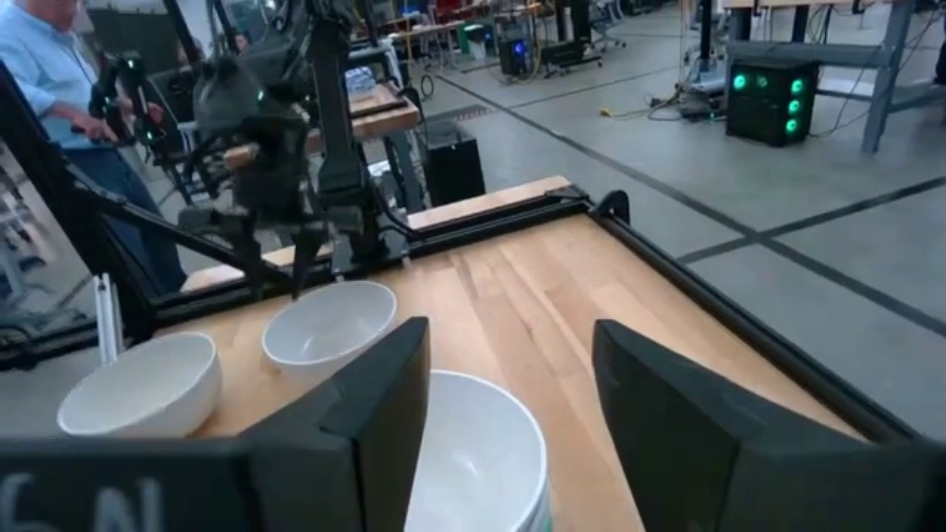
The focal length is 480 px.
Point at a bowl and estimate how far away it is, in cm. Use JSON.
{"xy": [155, 392], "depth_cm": 54.4}
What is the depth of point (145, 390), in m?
0.54
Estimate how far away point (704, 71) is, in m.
3.80
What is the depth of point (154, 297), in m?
0.76
